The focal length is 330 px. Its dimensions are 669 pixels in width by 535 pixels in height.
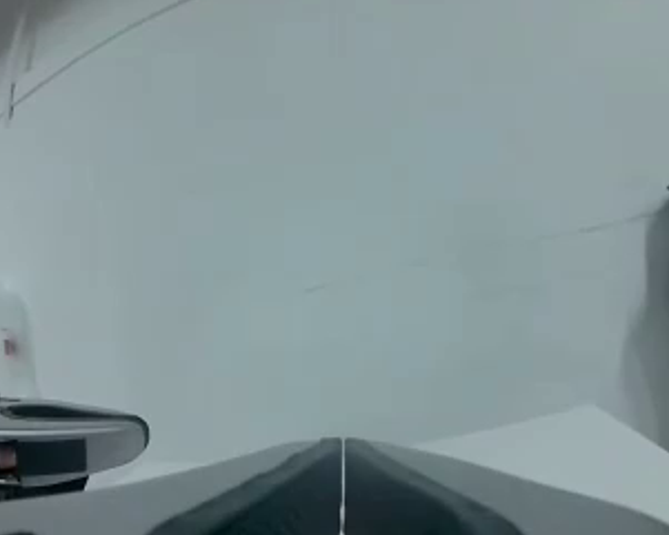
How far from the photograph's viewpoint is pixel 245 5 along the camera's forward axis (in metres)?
0.93

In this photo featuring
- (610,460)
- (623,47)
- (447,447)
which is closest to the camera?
(610,460)

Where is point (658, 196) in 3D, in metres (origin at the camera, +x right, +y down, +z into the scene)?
(0.891, -0.203, 0.691)

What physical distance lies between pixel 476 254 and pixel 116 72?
1.33 meters

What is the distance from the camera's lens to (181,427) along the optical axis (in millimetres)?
878

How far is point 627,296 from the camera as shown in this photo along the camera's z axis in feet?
2.29

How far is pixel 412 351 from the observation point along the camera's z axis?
0.78 m

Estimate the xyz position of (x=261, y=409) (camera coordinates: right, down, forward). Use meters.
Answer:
(-0.196, 0.375, 0.839)

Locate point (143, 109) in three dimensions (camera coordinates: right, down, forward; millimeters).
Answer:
(-621, -511, 959)

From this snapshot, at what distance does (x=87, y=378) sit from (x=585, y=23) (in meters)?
1.95

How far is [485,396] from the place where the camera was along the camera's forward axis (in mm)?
747

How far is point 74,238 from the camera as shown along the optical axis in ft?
3.22

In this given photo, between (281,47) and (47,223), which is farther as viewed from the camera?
(47,223)

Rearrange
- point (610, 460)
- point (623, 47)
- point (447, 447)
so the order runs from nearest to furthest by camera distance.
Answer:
point (610, 460), point (447, 447), point (623, 47)

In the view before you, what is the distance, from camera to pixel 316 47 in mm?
873

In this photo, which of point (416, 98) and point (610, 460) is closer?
point (610, 460)

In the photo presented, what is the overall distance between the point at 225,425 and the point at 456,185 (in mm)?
881

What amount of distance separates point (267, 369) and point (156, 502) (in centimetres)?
81.7

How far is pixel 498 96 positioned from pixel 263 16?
75.1 centimetres

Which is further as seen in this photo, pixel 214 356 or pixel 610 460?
pixel 214 356

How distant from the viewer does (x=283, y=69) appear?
0.89 meters

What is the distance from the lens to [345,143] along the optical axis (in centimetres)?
84.1

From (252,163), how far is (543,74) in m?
0.85
